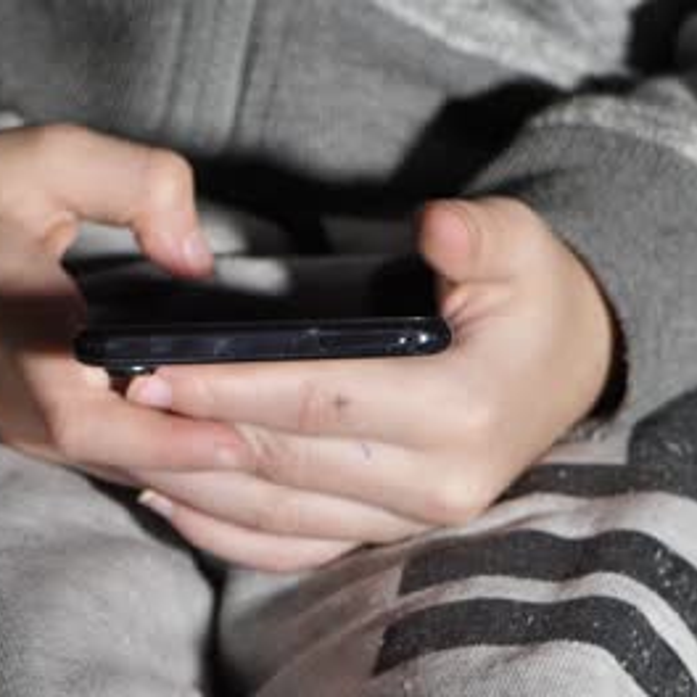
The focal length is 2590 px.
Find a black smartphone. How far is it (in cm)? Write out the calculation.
Position in the image: (257, 341)
Endpoints: (75, 349), (450, 333)
Span in pixels = √((450 − 75)² + (349 − 333)²) = 375 px
True span ≈ 7.1 cm
Depth = focal length × true span ÷ span in pixels = 2590 × 7.1 ÷ 375 = 49.0 cm
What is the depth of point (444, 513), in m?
0.57
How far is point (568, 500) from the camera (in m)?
0.58
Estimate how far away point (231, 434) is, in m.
0.56
